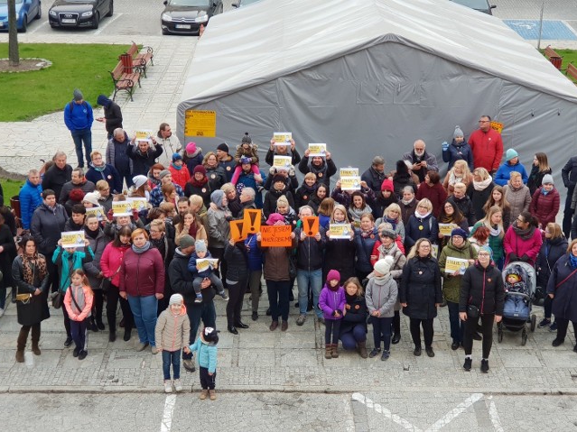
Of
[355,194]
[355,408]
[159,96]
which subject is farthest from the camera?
[159,96]

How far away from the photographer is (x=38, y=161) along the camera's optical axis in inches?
746

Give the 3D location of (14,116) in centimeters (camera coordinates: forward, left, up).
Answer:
(2198, 635, 231)

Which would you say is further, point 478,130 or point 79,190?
point 478,130

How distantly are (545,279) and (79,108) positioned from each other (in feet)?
32.1

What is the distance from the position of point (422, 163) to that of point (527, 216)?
3020 millimetres

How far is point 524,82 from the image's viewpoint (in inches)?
639

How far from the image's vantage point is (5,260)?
12407 mm

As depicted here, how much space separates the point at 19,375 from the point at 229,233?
10.4ft

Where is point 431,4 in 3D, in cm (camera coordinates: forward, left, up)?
(2112, -321, 475)

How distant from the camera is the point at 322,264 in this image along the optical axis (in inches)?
490

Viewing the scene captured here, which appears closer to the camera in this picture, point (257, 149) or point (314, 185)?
point (314, 185)

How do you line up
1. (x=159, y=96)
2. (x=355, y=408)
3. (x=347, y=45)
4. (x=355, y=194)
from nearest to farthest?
(x=355, y=408) → (x=355, y=194) → (x=347, y=45) → (x=159, y=96)

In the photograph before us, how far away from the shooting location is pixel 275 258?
1216 centimetres

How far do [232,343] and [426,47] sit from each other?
6747mm

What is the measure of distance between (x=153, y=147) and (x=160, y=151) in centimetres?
14

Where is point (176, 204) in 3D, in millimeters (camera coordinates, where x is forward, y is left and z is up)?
(13070, 1550, 163)

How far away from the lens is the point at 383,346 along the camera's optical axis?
39.4 ft

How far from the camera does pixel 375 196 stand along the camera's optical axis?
14.3 meters

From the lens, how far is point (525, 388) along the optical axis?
11.1 metres

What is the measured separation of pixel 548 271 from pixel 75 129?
388 inches

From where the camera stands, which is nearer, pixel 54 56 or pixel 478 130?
pixel 478 130

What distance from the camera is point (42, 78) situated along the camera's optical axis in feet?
82.7
